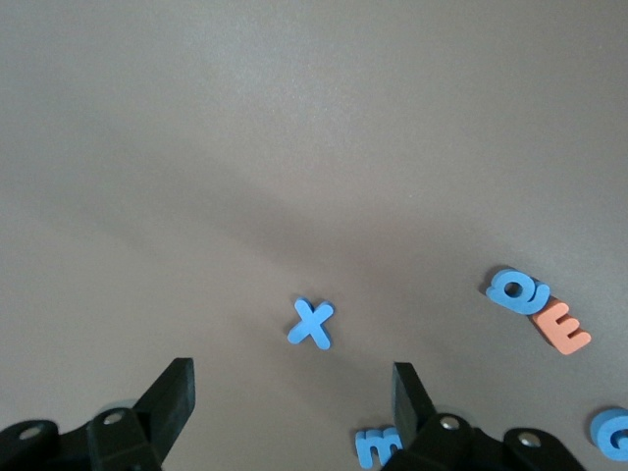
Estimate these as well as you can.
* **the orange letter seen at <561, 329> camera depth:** 235 mm.
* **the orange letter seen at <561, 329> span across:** 20 mm.
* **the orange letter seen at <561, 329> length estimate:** 33 mm.
